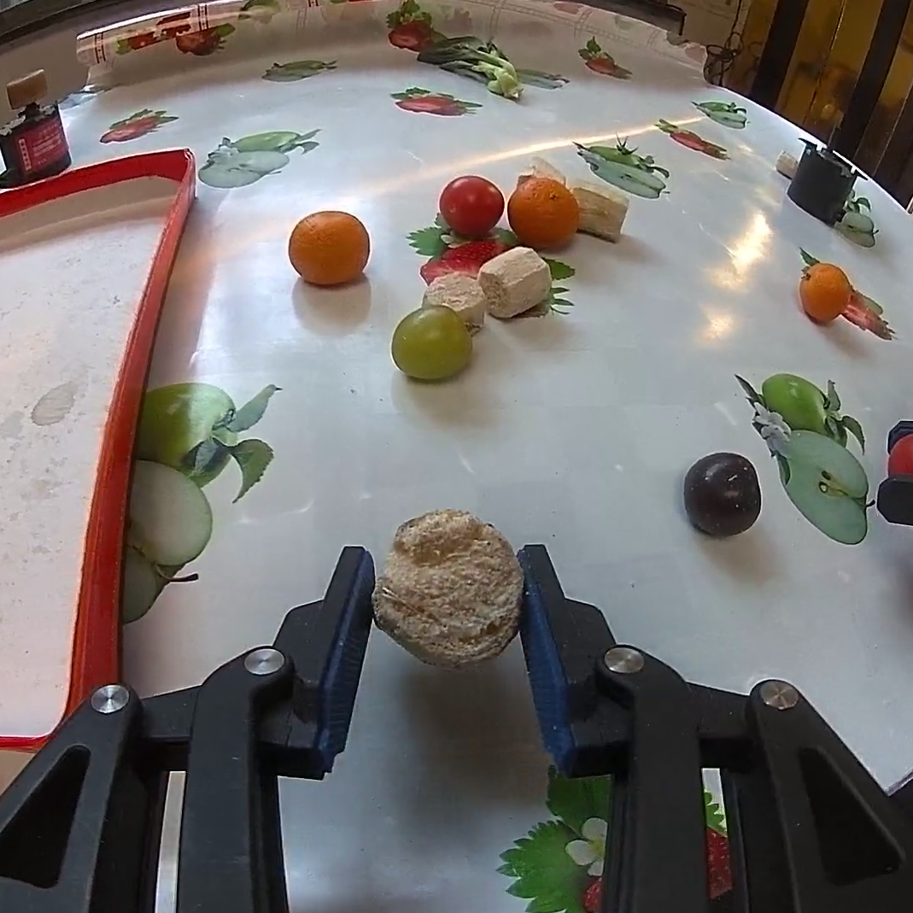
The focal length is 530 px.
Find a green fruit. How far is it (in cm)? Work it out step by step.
Position in the image: (432, 344)
Endpoints: (391, 352), (470, 336)
Apparent span = sqrt((470 - 391)^2 + (352 - 336)^2) = 81 px
True span: about 2.8 cm
Distance from the camera = focal length * true span / apparent span = 530 * 2.8 / 81 = 18.3 cm
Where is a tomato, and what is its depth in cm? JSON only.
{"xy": [470, 201], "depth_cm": 24.0}
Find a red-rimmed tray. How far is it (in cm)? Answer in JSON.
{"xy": [9, 506], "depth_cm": 13.7}
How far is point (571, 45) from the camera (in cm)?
58.2
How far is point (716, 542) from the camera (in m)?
0.16
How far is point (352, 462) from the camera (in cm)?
16.7
